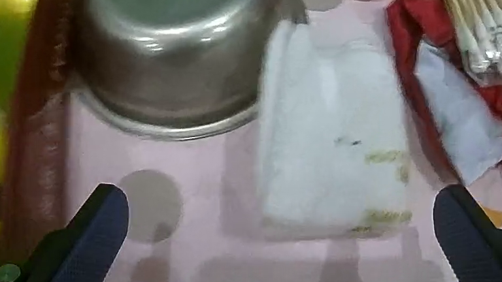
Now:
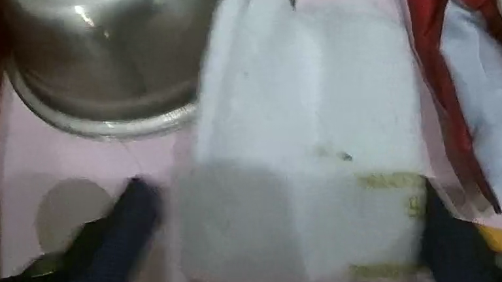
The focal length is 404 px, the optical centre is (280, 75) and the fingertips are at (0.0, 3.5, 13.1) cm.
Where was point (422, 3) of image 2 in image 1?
[402, 42]
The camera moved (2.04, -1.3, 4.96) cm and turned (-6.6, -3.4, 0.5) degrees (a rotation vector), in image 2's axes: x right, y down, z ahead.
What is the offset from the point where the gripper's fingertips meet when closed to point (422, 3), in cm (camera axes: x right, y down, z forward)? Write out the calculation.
Same point in image 1: (402, 42)
Lens distortion: too large to triangulate
Depth by eye ≈ 14.3 cm
Right of the camera ≈ 5.3 cm
Down from the camera ≈ -2.7 cm
Offset = (right, down, depth) - fingertips = (5.3, -2.7, 14.3) - (0.0, 3.5, 13.1) = (5.3, -6.2, 1.2) cm
If I closed now, would that point be between the fingertips? no
